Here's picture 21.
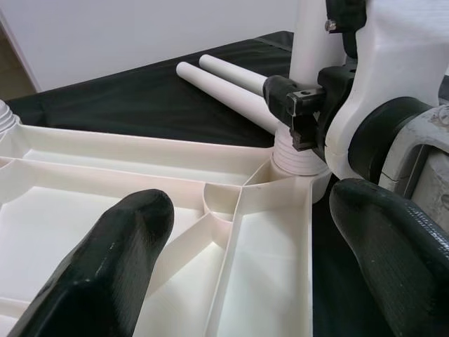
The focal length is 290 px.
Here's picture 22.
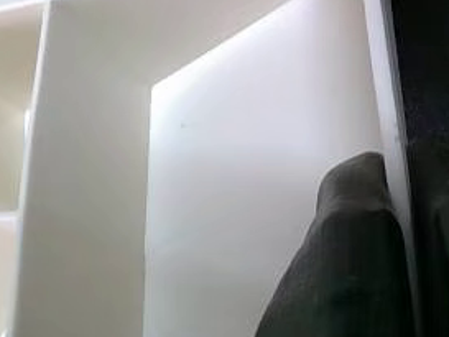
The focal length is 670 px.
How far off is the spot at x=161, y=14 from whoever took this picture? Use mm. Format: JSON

{"estimate_mm": 141}

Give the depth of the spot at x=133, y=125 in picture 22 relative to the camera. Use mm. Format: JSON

{"estimate_mm": 149}

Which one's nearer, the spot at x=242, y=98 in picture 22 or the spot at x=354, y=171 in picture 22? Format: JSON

{"estimate": "spot at x=354, y=171 in picture 22"}

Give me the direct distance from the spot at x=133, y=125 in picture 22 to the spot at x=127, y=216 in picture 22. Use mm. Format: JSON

{"estimate_mm": 22}

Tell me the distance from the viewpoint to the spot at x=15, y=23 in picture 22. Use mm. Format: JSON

{"estimate_mm": 141}

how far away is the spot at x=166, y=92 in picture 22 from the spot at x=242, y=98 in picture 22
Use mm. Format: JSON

{"estimate_mm": 19}

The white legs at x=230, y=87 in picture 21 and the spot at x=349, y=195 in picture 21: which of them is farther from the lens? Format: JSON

{"estimate": "white legs at x=230, y=87 in picture 21"}

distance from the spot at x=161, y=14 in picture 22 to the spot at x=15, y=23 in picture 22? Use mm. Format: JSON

{"estimate_mm": 28}

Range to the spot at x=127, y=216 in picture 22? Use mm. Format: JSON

{"estimate_mm": 136}

